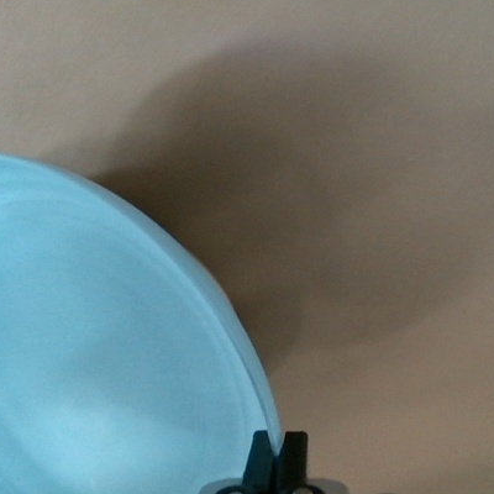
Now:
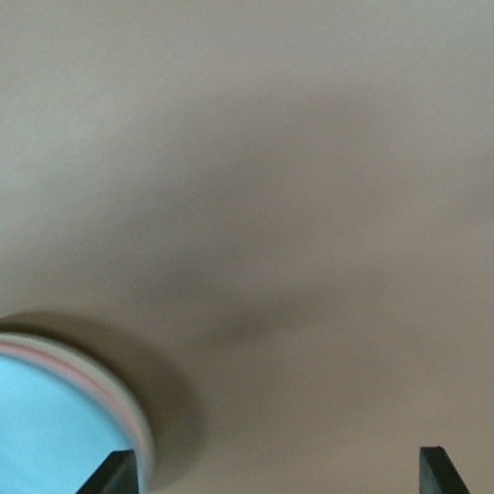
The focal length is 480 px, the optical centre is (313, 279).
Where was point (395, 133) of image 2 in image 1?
out of view
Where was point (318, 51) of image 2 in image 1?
out of view
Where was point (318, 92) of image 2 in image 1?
out of view
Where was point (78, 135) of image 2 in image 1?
out of view
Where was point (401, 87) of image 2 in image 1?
out of view
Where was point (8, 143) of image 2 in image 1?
out of view
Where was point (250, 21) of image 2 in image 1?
out of view
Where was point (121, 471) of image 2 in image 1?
on the gripper
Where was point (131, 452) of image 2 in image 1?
on the gripper
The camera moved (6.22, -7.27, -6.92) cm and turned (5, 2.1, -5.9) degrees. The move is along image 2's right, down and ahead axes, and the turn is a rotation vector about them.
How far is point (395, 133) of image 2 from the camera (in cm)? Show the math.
Match in image 1: out of view, so can't triangulate
Estimated depth: about 28.3 cm
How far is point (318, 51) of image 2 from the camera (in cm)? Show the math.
Match in image 1: out of view, so can't triangulate
Estimated depth: about 26.6 cm
